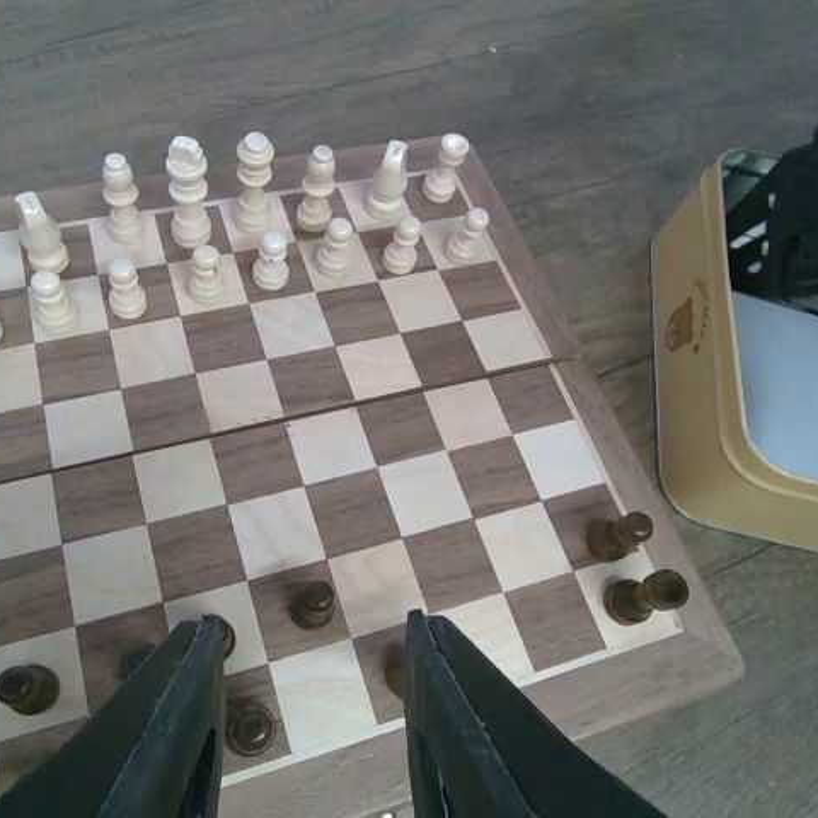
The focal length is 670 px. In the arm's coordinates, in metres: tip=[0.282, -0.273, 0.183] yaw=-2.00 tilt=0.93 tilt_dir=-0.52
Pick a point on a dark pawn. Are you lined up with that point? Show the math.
Dark pawn: at (26, 689)
Going straight down, the gripper lands at: (267, 717)
Gap right in the picture: about -0.072 m
Gap up in the picture: about 0.007 m
Picture right, in the arm's axes = (cos(yaw), sin(yaw)) = (cos(-2.00), sin(-2.00)) = (-0.416, -0.909)
Picture up, in the arm's axes = (-sin(yaw), cos(yaw)) = (0.909, -0.416)
Move = gap right * picture right + gap up * picture up = -0.072 * (-0.416, -0.909) + 0.007 * (0.909, -0.416) = (0.036, 0.063) m
Goal = tip + move = (0.282, -0.273) + (0.036, 0.063) = (0.318, -0.210) m
Length of the move = sqrt(0.036^2 + 0.063^2) = 0.073 m
Lined up (within 0.02 m)? 0.073 >= 0.02, so no
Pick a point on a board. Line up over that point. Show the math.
Board: at (26, 408)
Going straight down, the gripper lands at: (267, 717)
Gap right in the picture: about -0.098 m
Gap up in the picture: about 0.111 m
Picture right, in the arm's axes = (cos(yaw), sin(yaw)) = (cos(-2.00), sin(-2.00)) = (-0.416, -0.909)
Picture up, in the arm's axes = (-sin(yaw), cos(yaw)) = (0.909, -0.416)
Move = gap right * picture right + gap up * picture up = -0.098 * (-0.416, -0.909) + 0.111 * (0.909, -0.416) = (0.142, 0.043) m
Goal = tip + move = (0.282, -0.273) + (0.142, 0.043) = (0.424, -0.230) m
Length of the move = sqrt(0.142^2 + 0.043^2) = 0.148 m
Lined up already (within 0.02 m)? 0.148 >= 0.02, so no
